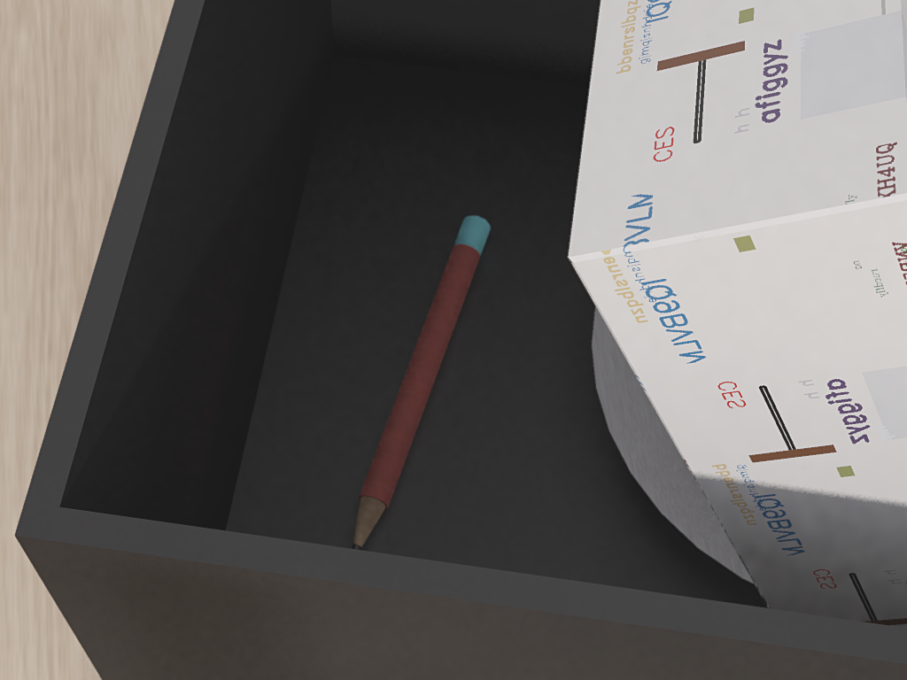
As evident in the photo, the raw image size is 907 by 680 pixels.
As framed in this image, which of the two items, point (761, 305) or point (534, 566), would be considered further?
point (534, 566)

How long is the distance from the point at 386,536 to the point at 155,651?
5.30 inches

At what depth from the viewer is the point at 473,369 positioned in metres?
0.496

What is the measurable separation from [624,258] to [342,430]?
0.227 meters

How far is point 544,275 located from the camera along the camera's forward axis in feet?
1.683

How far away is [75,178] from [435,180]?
0.403 feet

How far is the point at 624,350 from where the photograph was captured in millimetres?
291

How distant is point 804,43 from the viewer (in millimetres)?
282

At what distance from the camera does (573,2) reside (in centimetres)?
51.4

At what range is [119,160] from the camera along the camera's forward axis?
1.755 feet

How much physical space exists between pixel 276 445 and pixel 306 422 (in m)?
0.012

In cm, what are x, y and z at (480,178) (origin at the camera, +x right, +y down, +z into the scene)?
(0.9, -5.5, 53.1)

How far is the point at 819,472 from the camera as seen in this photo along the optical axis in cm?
31.4

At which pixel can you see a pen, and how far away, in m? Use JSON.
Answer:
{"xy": [420, 377], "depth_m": 0.483}

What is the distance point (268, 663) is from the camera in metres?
0.337

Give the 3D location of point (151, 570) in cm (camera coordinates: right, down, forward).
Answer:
(-5.7, 4.4, 29.4)

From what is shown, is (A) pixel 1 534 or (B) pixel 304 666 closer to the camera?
(B) pixel 304 666

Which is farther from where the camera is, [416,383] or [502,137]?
[502,137]
